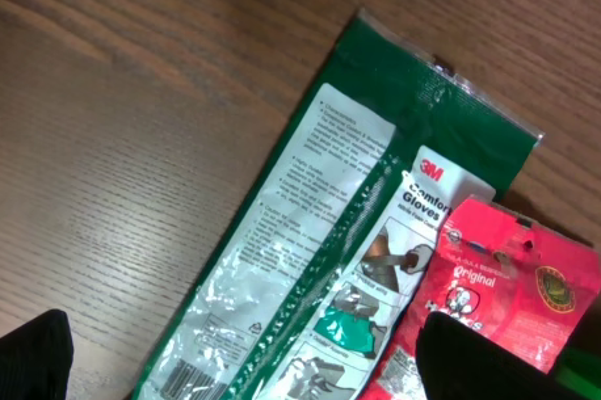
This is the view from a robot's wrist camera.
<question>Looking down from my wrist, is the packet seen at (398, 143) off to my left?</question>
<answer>No.</answer>
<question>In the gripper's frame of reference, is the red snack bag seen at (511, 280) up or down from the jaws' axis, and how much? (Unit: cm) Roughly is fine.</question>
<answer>9 cm down.</answer>
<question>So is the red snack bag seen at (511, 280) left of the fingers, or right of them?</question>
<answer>Right.</answer>
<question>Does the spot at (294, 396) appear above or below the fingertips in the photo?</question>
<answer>Below.</answer>
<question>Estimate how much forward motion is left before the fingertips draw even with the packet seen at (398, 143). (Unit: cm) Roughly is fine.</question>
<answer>17 cm.</answer>
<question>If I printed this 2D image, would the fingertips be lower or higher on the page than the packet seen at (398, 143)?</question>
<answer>Lower.</answer>
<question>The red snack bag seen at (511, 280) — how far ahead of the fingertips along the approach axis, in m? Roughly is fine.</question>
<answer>0.13 m.</answer>
